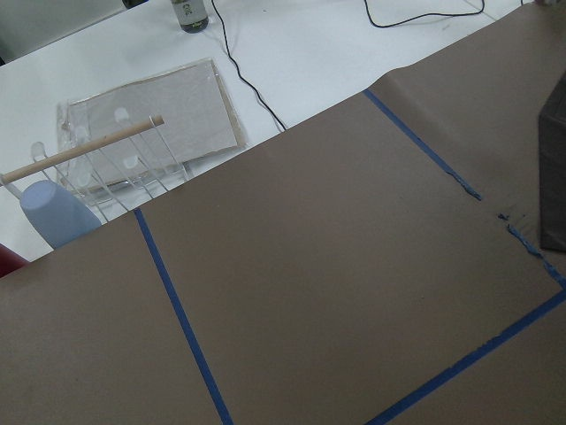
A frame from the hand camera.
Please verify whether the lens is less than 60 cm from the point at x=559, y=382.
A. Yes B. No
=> A.
